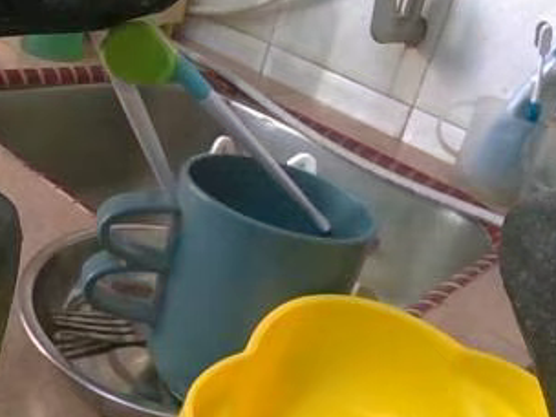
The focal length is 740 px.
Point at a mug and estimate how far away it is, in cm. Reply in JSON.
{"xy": [244, 251], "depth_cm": 27.6}
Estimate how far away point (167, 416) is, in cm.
28.7
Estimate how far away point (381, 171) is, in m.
0.674
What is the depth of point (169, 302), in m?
0.306
